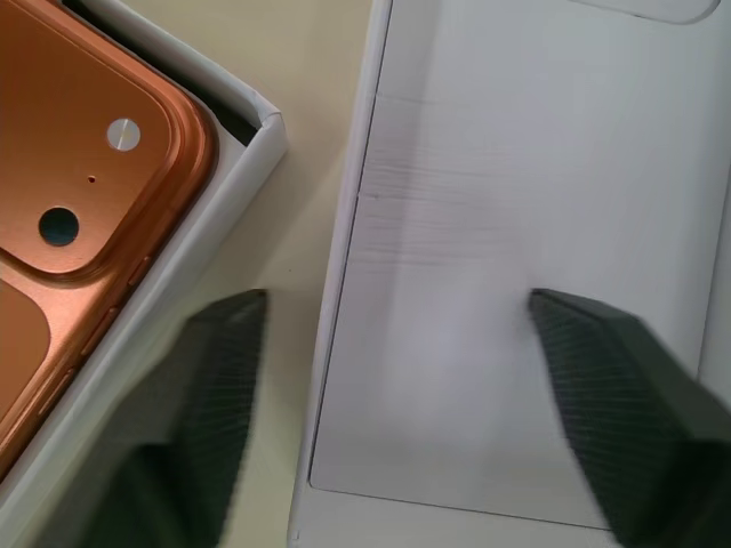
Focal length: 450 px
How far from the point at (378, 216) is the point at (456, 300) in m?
About 0.026 meters.

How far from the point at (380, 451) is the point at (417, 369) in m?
About 0.019 meters.

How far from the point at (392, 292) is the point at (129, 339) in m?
About 0.054 meters.

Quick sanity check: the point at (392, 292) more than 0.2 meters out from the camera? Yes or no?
no

